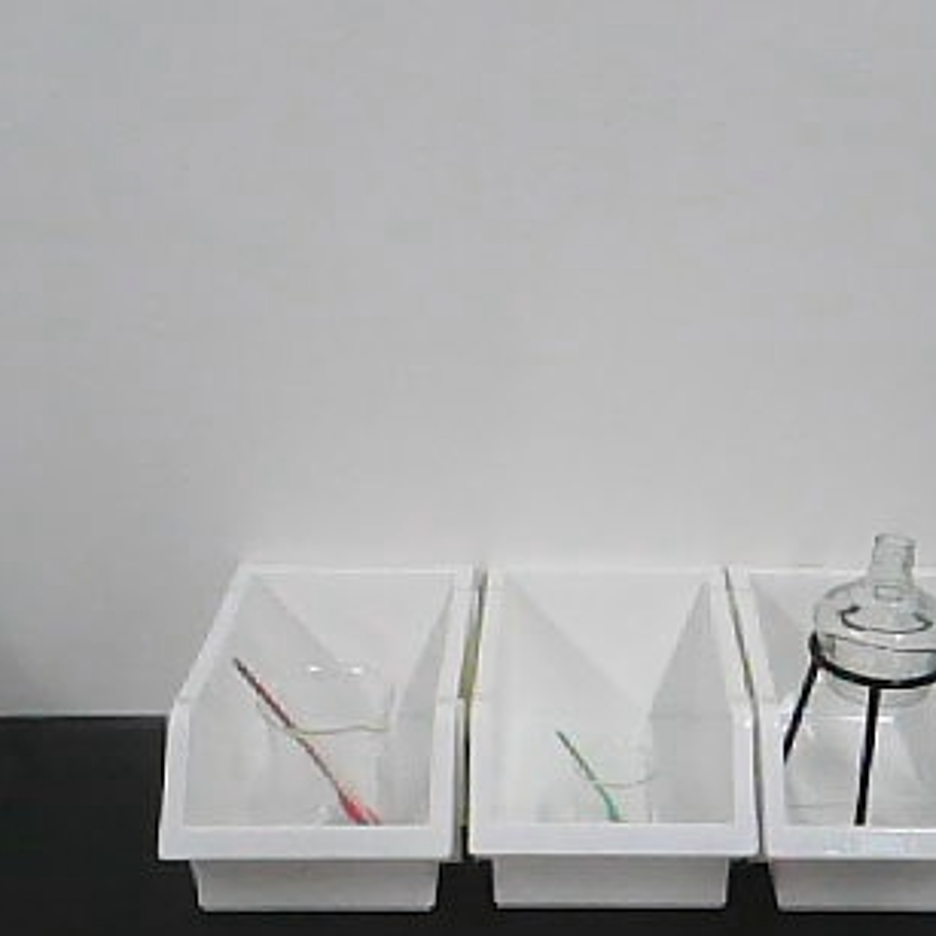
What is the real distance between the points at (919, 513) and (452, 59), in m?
0.401
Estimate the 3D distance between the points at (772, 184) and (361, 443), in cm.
29.8
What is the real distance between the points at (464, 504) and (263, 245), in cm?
20.2
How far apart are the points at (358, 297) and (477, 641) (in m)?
0.221
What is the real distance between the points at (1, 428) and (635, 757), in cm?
45.2
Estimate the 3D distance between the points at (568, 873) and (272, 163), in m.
0.444
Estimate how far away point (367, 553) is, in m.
0.974
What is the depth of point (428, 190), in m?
0.884
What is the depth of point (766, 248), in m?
0.897
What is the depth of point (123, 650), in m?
1.005
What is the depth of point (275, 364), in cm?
92.0
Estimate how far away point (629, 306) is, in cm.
91.1
